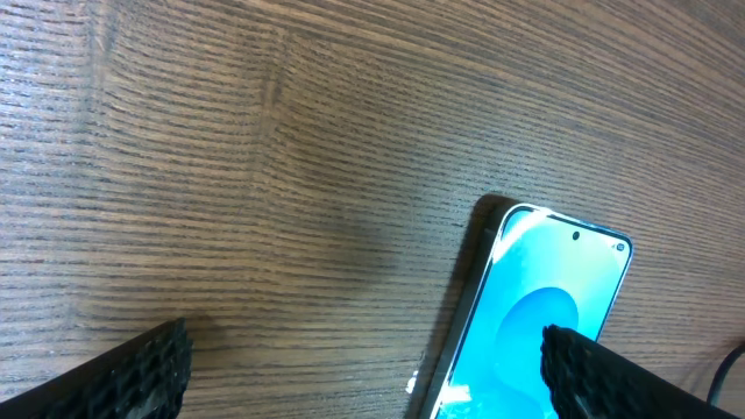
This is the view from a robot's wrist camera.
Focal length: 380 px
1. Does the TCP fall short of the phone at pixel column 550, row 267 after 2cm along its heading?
yes
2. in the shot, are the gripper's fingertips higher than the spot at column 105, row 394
yes
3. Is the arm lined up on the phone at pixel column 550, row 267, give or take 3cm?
no
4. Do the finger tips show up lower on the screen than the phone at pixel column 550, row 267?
yes
